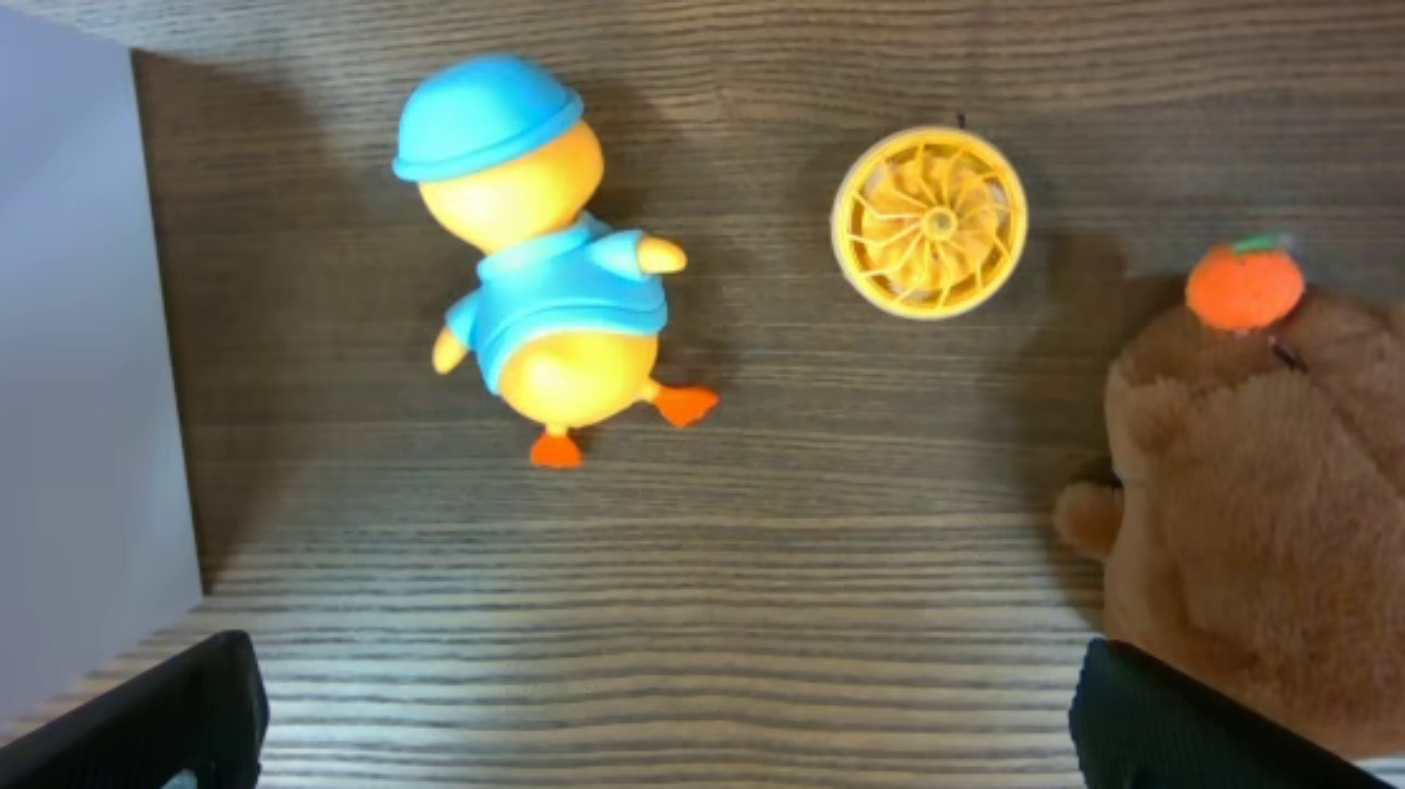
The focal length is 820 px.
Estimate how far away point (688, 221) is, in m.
0.252
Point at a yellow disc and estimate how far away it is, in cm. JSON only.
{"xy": [931, 216], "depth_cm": 21.9}
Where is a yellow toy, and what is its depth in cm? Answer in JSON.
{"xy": [562, 317], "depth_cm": 21.2}
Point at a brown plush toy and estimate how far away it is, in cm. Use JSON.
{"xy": [1284, 539], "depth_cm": 17.6}
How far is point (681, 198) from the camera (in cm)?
25.1
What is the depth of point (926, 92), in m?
0.239
